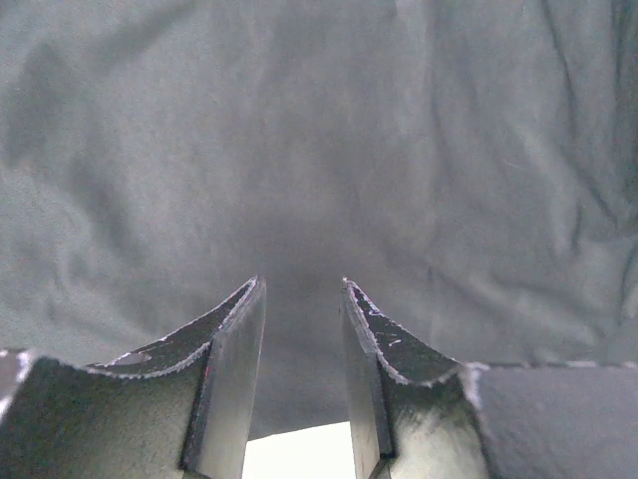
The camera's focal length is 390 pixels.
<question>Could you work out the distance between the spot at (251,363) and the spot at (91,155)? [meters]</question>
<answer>0.147 meters or so.</answer>
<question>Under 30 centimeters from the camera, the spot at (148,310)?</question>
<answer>Yep.</answer>
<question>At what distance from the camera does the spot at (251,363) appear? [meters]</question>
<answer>0.120 meters, roughly.</answer>
